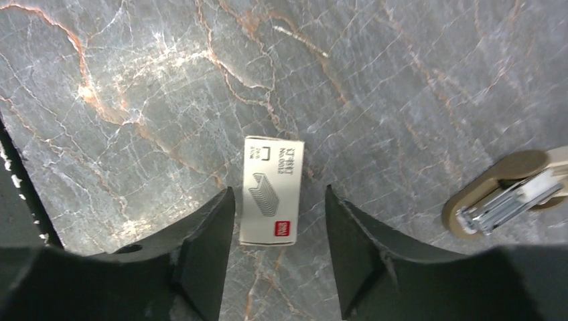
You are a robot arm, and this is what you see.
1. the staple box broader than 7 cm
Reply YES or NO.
NO
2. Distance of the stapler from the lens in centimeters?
approx. 16.4 cm
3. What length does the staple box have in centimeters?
approx. 6.0 cm
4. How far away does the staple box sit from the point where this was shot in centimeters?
approx. 15.1 cm
